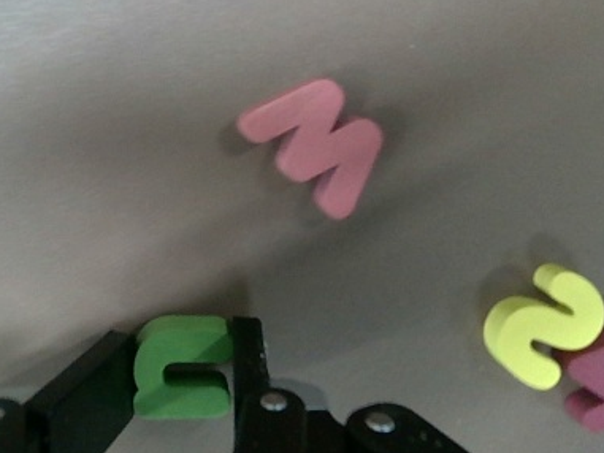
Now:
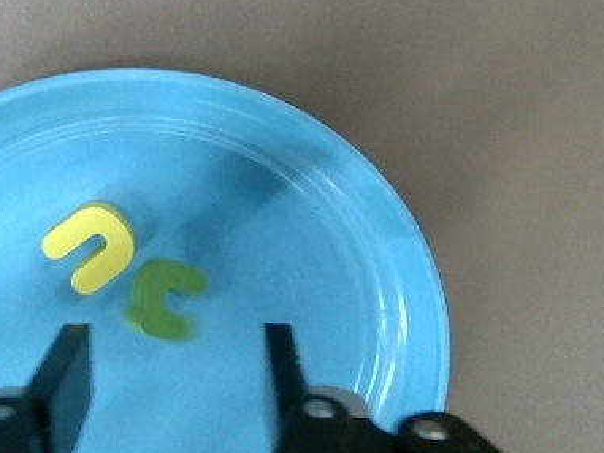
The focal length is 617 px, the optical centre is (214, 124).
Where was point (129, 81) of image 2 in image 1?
out of view
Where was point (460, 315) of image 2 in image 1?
out of view
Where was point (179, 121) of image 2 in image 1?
out of view
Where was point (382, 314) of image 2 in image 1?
out of view
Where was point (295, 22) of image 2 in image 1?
out of view
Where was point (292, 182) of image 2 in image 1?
out of view
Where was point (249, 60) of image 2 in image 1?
out of view
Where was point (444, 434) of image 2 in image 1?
on the gripper
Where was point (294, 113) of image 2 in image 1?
out of view
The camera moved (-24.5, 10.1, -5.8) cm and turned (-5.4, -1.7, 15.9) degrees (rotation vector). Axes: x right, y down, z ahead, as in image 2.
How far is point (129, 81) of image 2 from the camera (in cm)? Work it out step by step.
In image 1: out of view, so can't triangulate
Estimated depth: about 16.7 cm
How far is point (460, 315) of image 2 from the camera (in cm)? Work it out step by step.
In image 1: out of view, so can't triangulate
Estimated depth: about 22.0 cm
